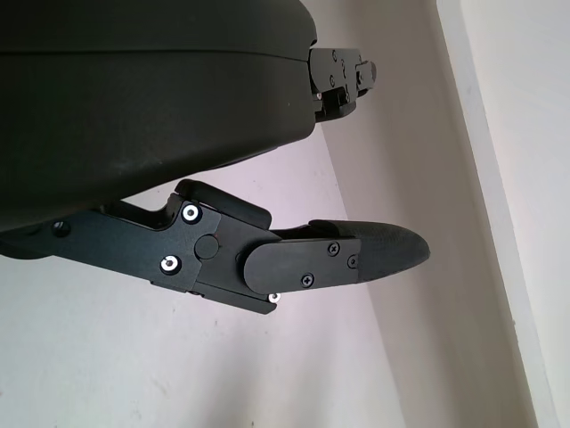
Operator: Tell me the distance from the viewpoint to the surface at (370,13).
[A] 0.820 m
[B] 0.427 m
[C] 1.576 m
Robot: B
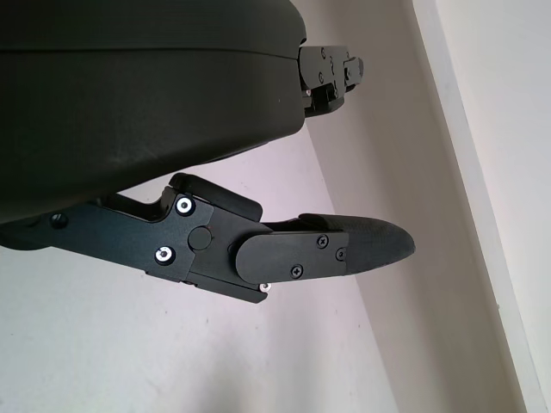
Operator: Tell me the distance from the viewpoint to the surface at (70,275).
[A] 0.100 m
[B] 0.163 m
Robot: B
